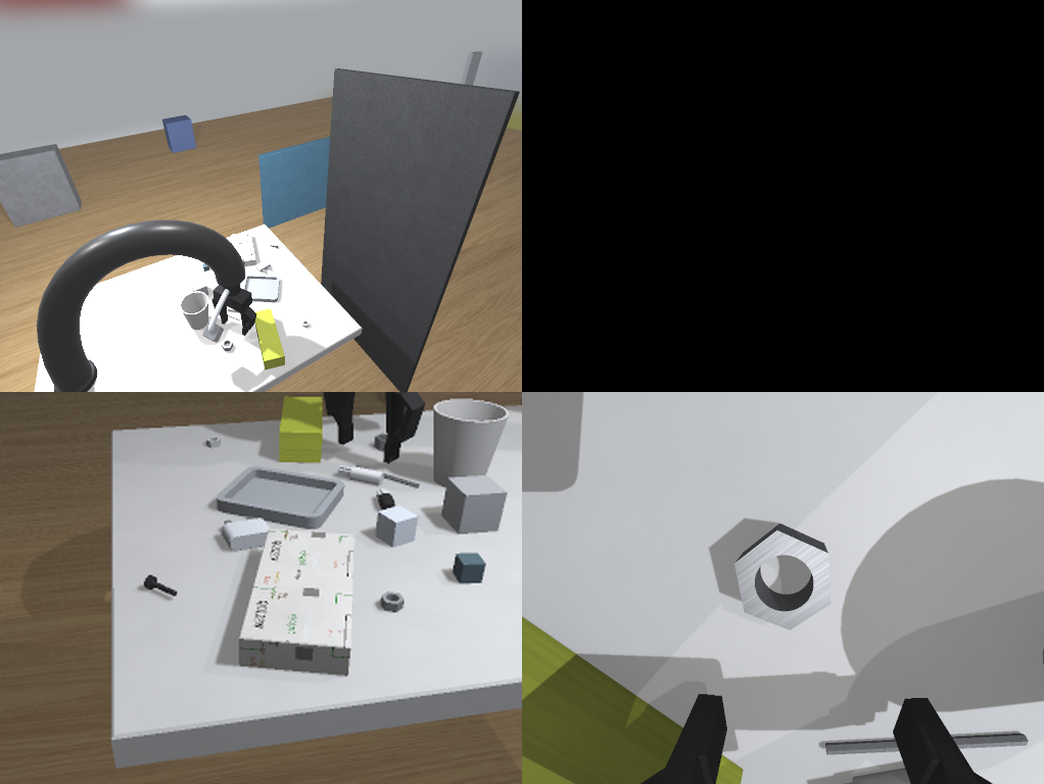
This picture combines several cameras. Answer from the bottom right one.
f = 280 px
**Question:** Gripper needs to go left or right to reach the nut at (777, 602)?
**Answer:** left

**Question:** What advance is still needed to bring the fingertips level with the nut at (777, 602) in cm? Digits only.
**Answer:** 0.9

